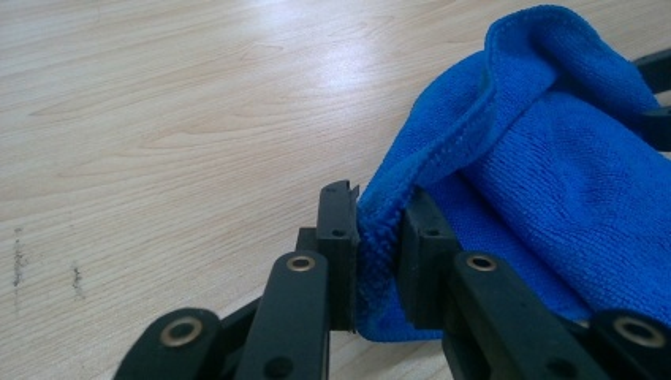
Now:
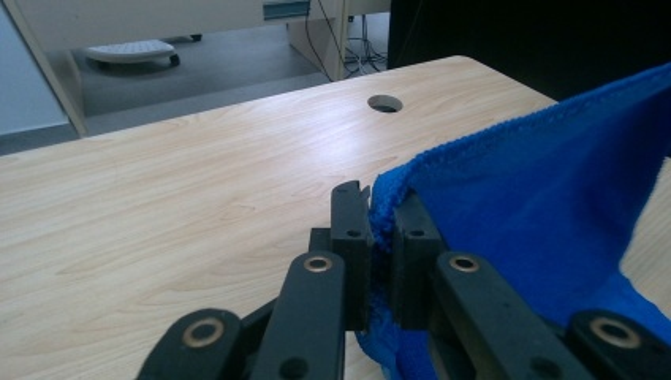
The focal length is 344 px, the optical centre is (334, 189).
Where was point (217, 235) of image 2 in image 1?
[237, 75]
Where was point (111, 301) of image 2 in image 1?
[105, 144]
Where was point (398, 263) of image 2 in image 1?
on the gripper
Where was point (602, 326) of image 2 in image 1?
on the gripper
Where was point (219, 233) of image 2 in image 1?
[239, 73]
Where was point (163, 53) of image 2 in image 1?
out of view
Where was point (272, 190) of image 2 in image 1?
[303, 30]
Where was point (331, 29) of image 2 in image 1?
out of view
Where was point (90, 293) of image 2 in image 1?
[77, 136]
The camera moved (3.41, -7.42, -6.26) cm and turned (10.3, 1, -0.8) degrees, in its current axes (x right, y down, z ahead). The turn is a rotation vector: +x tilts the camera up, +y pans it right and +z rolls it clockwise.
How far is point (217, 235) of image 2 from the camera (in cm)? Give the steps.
Match in image 1: (237, 75)
Lens distortion: small
Without the rotation = (237, 75) rotated by (-10.3, -1, 0.8) degrees = (236, 139)
Parallax in y = 139 - 235 = -96 px
Pixels from centre = 139 - 189 = -50 px
Depth = (focal length * move down - pixels from centre * move ahead) / parallax = (344 * (-7.42) - (-50) * (-6.26)) / (-96) = (-2552.48 - 313) / (-96) = -2865.48 / (-96) = 29.8 cm
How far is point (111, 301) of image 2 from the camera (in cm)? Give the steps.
Match in image 1: (105, 144)
Lens distortion: small
Without the rotation = (105, 144) rotated by (-10.3, -1, 0.8) degrees = (98, 203)
Parallax in y = 203 - 301 = -98 px
Pixels from centre = 203 - 189 = 14 px
Depth = (focal length * move down - pixels from centre * move ahead) / parallax = (344 * (-7.42) - 14 * (-6.26)) / (-98) = (-2552.48 - (-87.64)) / (-98) = -2464.84 / (-98) = 25.2 cm
